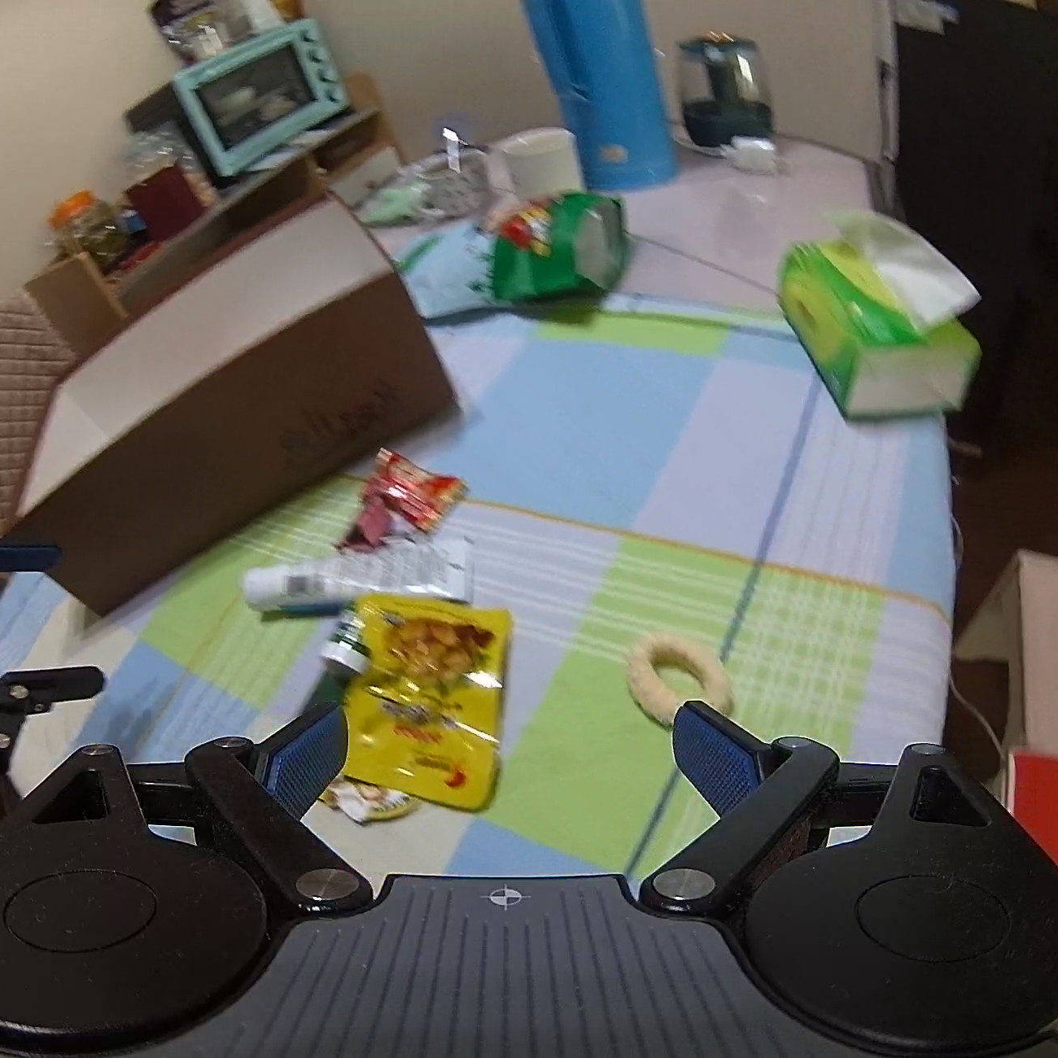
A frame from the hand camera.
In the real world, how wide is the yellow packet at [422, 710]?
A) 40 millimetres
B) 77 millimetres
C) 286 millimetres
D) 149 millimetres
=> B) 77 millimetres
Along the viewing direction, how far away is the yellow packet at [422, 710]?
A) 284 millimetres
B) 155 millimetres
C) 517 millimetres
D) 943 millimetres
=> A) 284 millimetres
